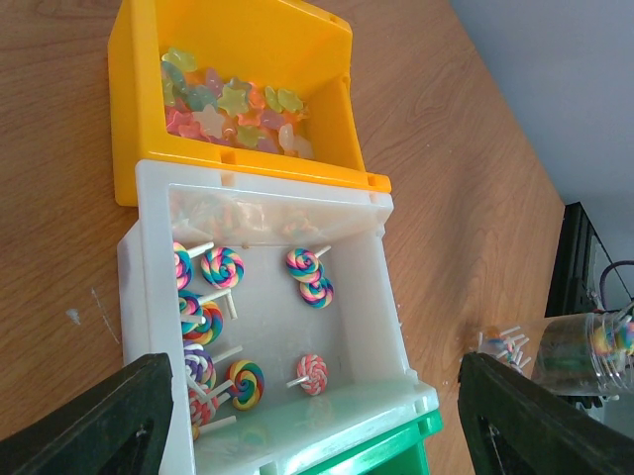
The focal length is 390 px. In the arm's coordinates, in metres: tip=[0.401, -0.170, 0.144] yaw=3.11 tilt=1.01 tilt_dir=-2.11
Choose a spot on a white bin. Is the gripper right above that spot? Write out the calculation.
White bin: at (263, 217)
Going straight down, the gripper lands at: (153, 389)
Gap right in the image ≈ 0.026 m
Gap up in the image ≈ 0.082 m
Image right, in the arm's axes = (cos(yaw), sin(yaw)) = (cos(3.11), sin(3.11)) = (-1.000, 0.032)
Image up, in the arm's axes = (-sin(yaw), cos(yaw)) = (-0.032, -1.000)
Move = gap right × image right + gap up × image up = 0.026 × (-1.000, 0.032) + 0.082 × (-0.032, -1.000) = (-0.029, -0.081) m
New position = tip + move = (0.401, -0.170) + (-0.029, -0.081) = (0.372, -0.251) m
Distance to move = √((-0.029)² + (-0.081)²) = 0.086 m
Lined up (within 0.02 m)? 0.086 ≥ 0.02, so no
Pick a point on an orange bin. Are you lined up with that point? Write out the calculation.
Orange bin: at (278, 44)
Going straight down, the gripper lands at: (153, 389)
Gap right in the image ≈ 0.030 m
Gap up in the image ≈ 0.210 m
Image right, in the arm's axes = (cos(yaw), sin(yaw)) = (cos(3.11), sin(3.11)) = (-1.000, 0.032)
Image up, in the arm's axes = (-sin(yaw), cos(yaw)) = (-0.032, -1.000)
Move = gap right × image right + gap up × image up = 0.030 × (-1.000, 0.032) + 0.210 × (-0.032, -1.000) = (-0.037, -0.209) m
New position = tip + move = (0.401, -0.170) + (-0.037, -0.209) = (0.364, -0.379) m
Distance to move = √((-0.037)² + (-0.209)²) = 0.212 m
Lined up (within 0.02 m)? 0.212 ≥ 0.02, so no
